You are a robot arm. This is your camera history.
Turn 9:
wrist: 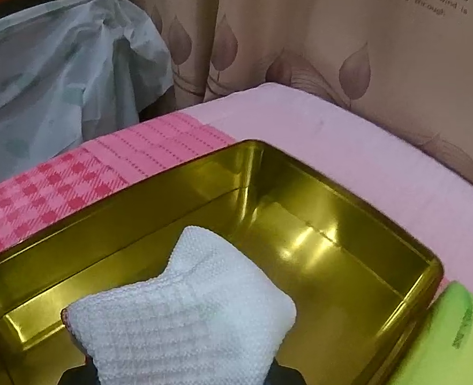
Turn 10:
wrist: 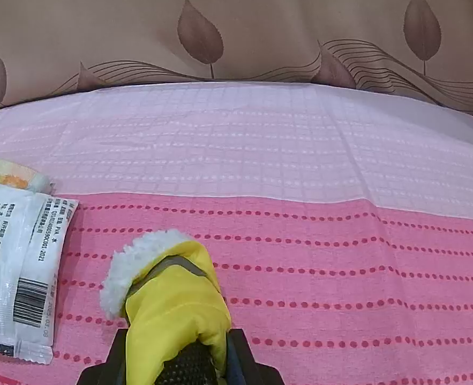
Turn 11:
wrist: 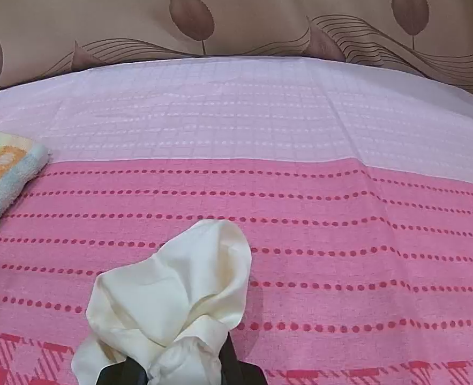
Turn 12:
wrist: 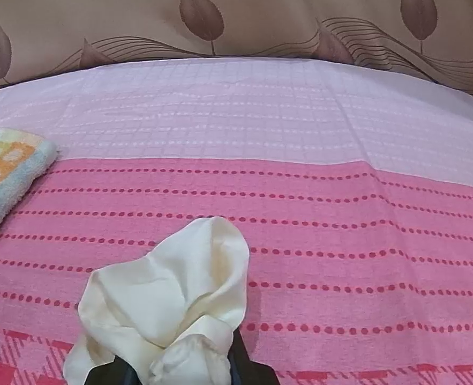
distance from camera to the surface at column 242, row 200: 7.2 inches
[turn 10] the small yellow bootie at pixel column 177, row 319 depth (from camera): 3.6 inches
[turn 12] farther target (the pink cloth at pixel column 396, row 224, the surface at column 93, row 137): the surface at column 93, row 137
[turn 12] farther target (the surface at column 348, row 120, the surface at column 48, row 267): the surface at column 348, row 120
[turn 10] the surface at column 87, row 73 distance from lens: 14.1 inches
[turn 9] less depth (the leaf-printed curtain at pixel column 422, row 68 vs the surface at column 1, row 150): the leaf-printed curtain at pixel column 422, row 68
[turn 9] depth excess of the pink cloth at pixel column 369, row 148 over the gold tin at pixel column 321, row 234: 5.4 inches
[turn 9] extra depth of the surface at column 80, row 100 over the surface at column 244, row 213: 15.0 inches
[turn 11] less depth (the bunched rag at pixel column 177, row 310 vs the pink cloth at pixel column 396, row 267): the bunched rag
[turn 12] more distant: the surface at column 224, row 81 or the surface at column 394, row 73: the surface at column 394, row 73
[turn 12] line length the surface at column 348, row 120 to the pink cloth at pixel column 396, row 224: 4.6 inches
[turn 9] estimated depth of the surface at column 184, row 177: 9.1 inches
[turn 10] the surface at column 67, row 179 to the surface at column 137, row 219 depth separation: 1.4 inches
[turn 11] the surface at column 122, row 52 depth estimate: 14.3 inches
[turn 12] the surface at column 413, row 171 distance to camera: 8.4 inches
